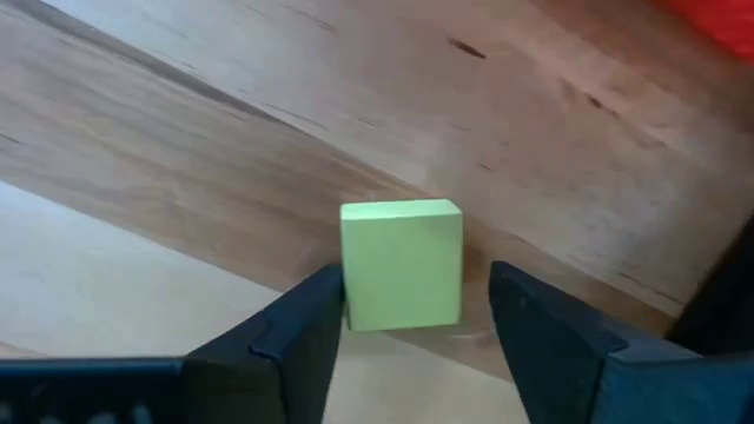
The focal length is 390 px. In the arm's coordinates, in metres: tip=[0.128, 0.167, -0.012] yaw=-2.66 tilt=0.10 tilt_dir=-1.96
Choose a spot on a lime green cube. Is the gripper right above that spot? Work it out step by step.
Lime green cube: pixel (401, 263)
Going straight down, the gripper lands at: (422, 278)
Gap right in the image ≈ -0.007 m
Gap up in the image ≈ 0.010 m
Image right, in the arm's axes = (cos(yaw), sin(yaw)) = (cos(-2.66), sin(-2.66)) = (-0.886, -0.463)
Image up, in the arm's axes = (-sin(yaw), cos(yaw)) = (0.463, -0.886)
Move = gap right × image right + gap up × image up = -0.007 × (-0.886, -0.463) + 0.010 × (0.463, -0.886) = (0.011, -0.006) m
New position = tip + move = (0.128, 0.167) + (0.011, -0.006) = (0.139, 0.161) m
Length of the move = √(0.011² + (-0.006)²) = 0.013 m
Lined up (within 0.02 m)? 0.013 < 0.02, so yes
